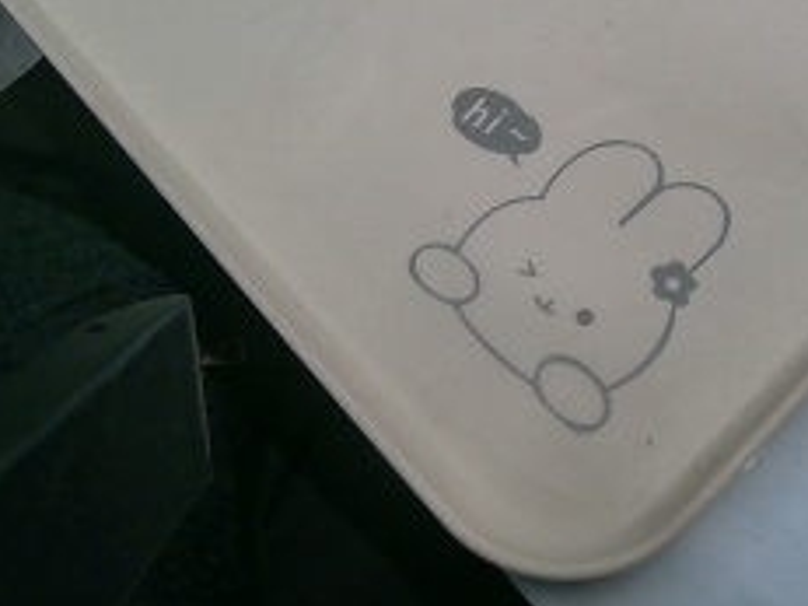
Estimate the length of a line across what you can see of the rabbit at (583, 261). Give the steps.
True span ≈ 6.6 cm
Edges: (493, 355), (664, 180)
Span in pixels = √((664 − 493)² + (355 − 180)²) = 245 px
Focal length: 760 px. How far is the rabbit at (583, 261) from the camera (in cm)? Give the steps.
Distance = focal length × true span / span in pixels = 760 × 6.6 / 245 = 20.5 cm
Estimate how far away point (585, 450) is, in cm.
17.5
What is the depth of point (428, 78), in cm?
23.5
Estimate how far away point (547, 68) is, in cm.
23.0
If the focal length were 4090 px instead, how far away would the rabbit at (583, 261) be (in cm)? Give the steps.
Distance = focal length × true span / span in pixels = 4090 × 6.6 / 245 = 110.2 cm
